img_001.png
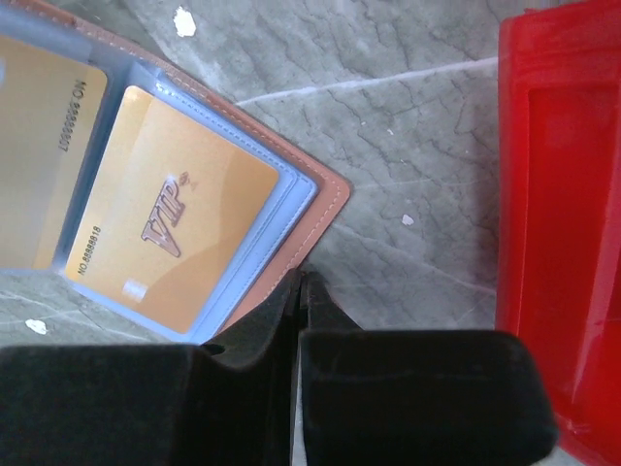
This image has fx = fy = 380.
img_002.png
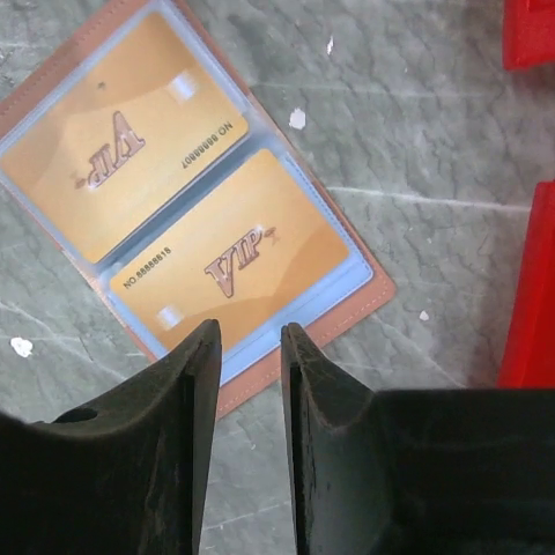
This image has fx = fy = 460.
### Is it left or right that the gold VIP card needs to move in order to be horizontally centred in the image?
Right.

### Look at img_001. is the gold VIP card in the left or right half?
Left.

